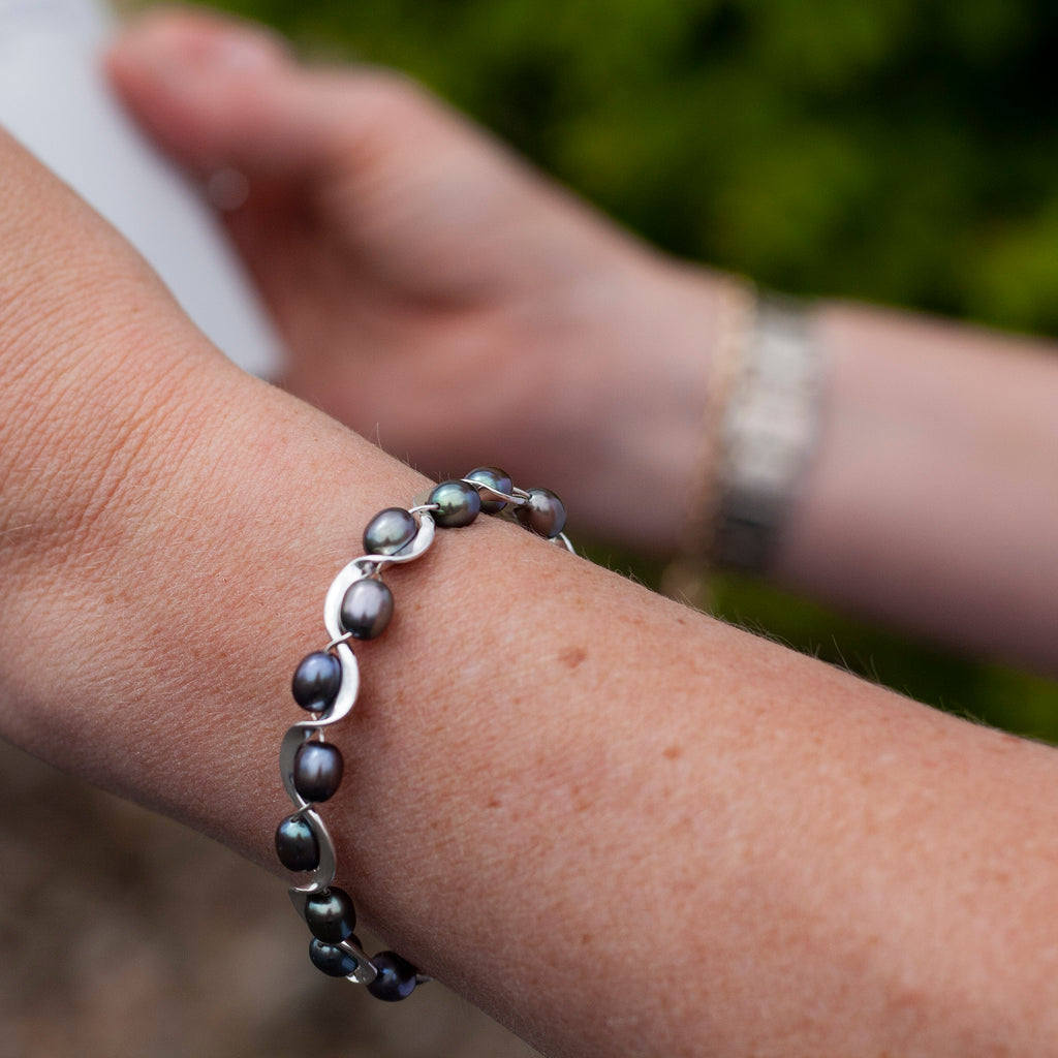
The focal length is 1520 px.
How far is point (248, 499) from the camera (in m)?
0.195
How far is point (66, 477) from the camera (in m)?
0.200
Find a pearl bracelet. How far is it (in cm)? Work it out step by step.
Pixel: (339, 695)
Edges: (313, 962), (440, 484)
Apparent span = √((440 − 313)² + (962 − 484)²) = 495 px
Physical span ≈ 6.0 cm
Distance from the camera = focal length × physical span / apparent span = 1520 × 6.0 / 495 = 18.4 cm
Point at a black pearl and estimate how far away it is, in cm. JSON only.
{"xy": [316, 681], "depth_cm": 17.9}
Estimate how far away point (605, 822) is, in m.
0.176
